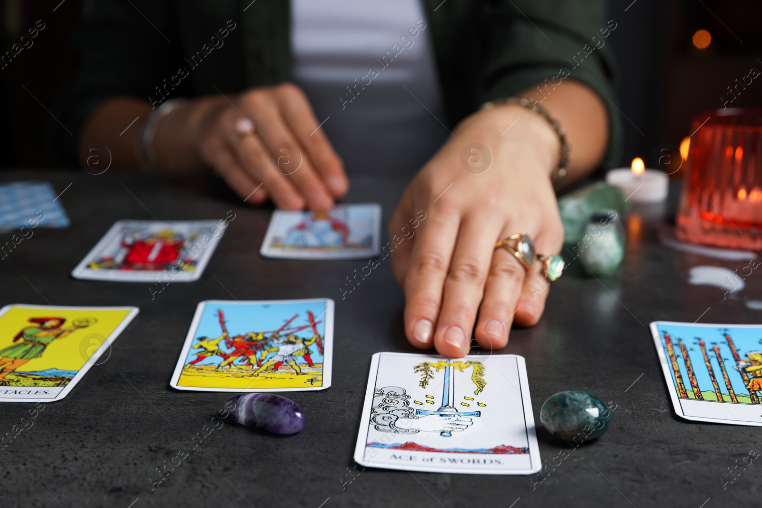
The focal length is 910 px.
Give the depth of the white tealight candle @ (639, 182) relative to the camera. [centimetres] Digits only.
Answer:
57.9
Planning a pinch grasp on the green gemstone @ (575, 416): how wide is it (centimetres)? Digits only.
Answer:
2.7
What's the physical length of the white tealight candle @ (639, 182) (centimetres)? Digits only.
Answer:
4.0
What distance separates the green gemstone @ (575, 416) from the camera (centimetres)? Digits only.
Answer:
33.8
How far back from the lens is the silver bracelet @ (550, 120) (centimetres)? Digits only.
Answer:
55.4
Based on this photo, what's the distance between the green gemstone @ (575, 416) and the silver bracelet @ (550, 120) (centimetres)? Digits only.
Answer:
26.0
